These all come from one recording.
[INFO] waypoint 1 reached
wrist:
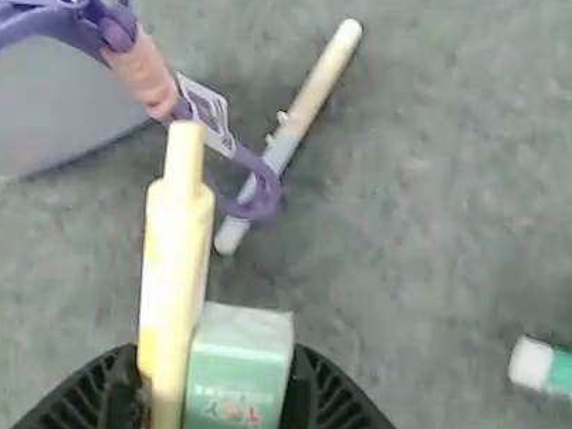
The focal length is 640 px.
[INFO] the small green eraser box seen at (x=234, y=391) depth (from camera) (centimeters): 12.0
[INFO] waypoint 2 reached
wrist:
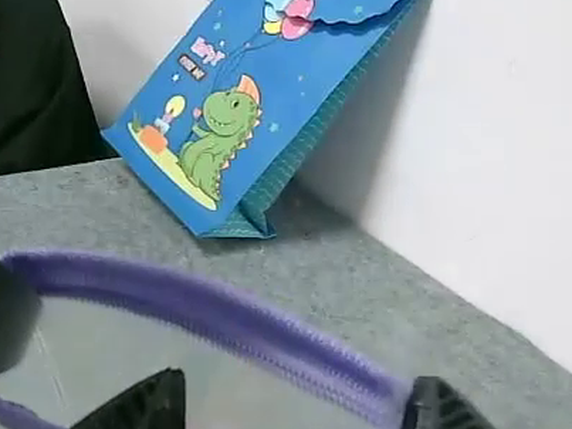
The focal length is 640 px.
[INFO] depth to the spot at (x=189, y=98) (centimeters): 57.4
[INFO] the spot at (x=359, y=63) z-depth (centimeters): 50.7
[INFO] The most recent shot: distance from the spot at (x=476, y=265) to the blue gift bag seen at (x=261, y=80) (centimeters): 22.8
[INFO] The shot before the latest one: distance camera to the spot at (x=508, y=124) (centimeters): 33.0
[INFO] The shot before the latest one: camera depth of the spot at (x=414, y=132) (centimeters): 33.7
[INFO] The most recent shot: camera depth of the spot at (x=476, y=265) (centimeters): 50.6
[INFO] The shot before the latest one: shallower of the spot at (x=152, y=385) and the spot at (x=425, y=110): spot at (x=152, y=385)
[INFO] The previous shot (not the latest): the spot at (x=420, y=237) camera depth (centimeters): 31.9
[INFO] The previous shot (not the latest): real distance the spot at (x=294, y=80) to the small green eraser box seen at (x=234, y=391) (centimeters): 26.1
